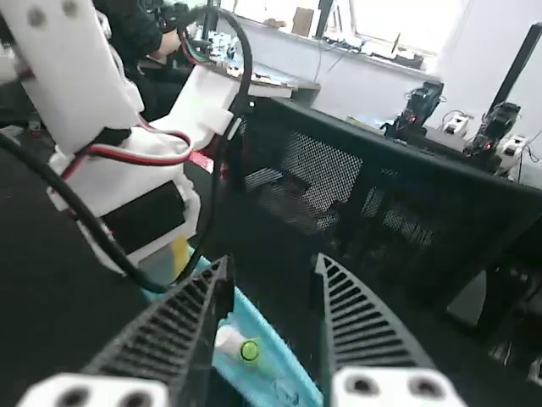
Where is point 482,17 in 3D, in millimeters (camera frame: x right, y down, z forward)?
(1099, -923, 1957)

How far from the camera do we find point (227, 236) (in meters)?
0.523

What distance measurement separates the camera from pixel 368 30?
2.375 meters

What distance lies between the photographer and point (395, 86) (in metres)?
2.291

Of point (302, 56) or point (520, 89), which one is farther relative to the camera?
point (302, 56)

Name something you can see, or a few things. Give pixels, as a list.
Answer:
- black mesh fence (356, 187)

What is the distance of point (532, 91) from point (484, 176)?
5.906 ft

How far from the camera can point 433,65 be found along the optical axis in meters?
2.164

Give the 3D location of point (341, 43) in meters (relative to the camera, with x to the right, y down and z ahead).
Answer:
(0.482, -0.992, 2.466)

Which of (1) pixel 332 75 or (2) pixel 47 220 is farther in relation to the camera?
(1) pixel 332 75

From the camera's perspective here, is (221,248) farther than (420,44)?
No

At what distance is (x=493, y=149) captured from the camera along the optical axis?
1.140m

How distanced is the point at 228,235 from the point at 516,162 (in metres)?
1.206

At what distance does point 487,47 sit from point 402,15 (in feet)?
1.680

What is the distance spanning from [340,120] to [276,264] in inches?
7.99

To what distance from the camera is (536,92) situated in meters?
1.821

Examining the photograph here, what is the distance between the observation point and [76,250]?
1.415ft

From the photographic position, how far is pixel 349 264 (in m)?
0.550
